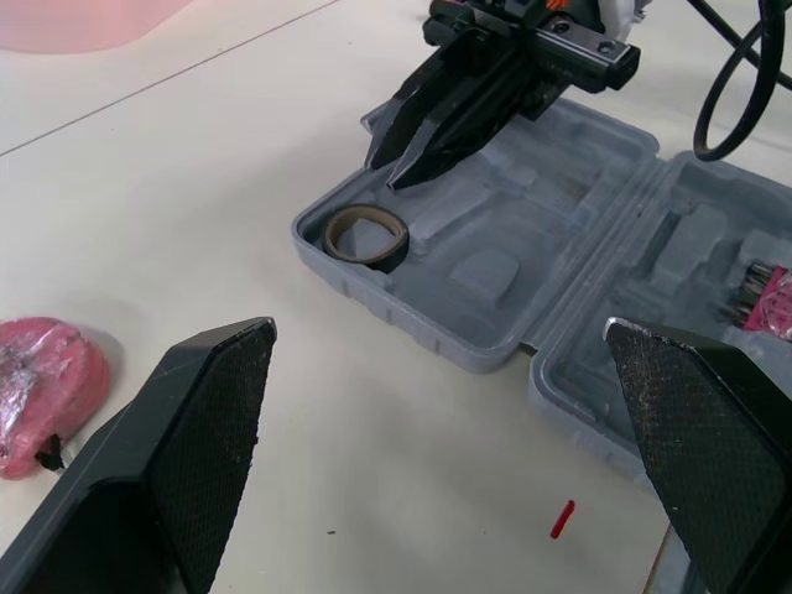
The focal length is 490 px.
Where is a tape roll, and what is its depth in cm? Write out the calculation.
Position in the image: (344, 217)
Opposite edges: (324, 224), (409, 247)
Size in the image = √((409 − 324)² + (247 − 224)²) = 88 px
Actual size ≈ 4.4 cm
Distance from the camera = focal length × actual size ÷ size in the image = 490 × 4.4 ÷ 88 = 24.5 cm
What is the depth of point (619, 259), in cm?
23.3
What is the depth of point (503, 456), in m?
0.186
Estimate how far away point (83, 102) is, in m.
0.322
